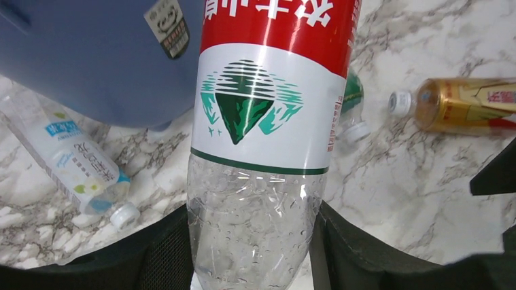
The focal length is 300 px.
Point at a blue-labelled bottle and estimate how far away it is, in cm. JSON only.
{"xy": [73, 159], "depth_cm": 33.0}
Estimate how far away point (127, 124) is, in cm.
35.1
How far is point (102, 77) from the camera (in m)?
0.232
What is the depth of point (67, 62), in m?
0.202
